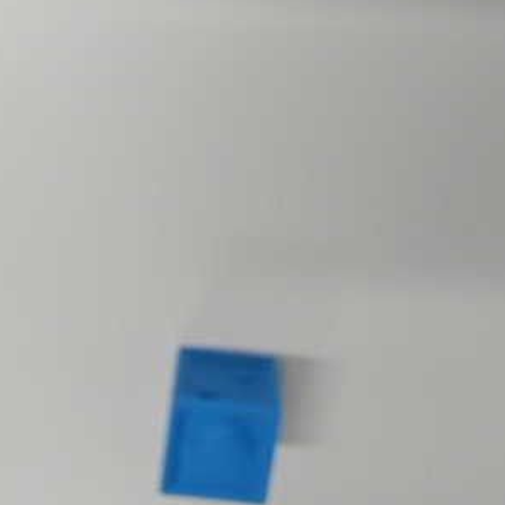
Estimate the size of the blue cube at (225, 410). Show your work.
Physical size ≈ 7.3 cm
Endpoints: (215, 499), (232, 353)
Size in the image = sqrt((232 - 215)^2 + (499 - 353)^2) = 147 px
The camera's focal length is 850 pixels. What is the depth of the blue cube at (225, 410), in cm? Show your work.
Depth = focal length * physical size / size in the image = 850 * 7.3 / 147 = 42.2 cm
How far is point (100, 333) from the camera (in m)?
0.453
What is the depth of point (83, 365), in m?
0.459
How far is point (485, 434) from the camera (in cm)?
47.7
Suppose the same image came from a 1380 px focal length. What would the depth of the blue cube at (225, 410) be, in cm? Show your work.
Depth = focal length * physical size / size in the image = 1380 * 7.3 / 147 = 68.5 cm
